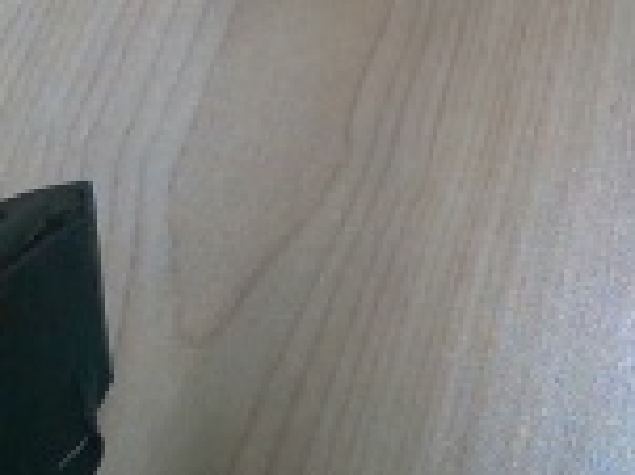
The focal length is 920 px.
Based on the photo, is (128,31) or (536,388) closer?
(536,388)

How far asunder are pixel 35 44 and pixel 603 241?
0.286 feet

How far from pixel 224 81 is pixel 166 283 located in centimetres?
3.2

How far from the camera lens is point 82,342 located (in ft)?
0.300

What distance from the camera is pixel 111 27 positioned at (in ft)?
0.459

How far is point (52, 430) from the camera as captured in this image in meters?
0.087

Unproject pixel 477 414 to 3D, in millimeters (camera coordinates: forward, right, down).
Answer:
(113, 20, 22)

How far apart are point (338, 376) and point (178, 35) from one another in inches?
2.27

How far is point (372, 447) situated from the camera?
11.2 centimetres

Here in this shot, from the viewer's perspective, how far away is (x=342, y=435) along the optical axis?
113 mm

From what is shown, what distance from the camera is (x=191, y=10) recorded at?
0.460 feet

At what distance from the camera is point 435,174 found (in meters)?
0.126

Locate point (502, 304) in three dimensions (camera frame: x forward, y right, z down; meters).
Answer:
(0.118, 0.024, 0.009)

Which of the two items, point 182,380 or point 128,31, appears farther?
point 128,31

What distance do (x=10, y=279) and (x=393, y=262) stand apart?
0.181 ft

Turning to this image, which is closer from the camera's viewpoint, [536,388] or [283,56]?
[536,388]

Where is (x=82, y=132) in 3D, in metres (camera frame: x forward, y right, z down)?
(0.132, -0.033, -0.015)

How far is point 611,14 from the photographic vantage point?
13.6 cm

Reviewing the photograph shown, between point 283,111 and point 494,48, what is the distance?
0.033 metres

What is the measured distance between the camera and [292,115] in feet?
0.432

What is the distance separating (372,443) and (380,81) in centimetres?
5.2
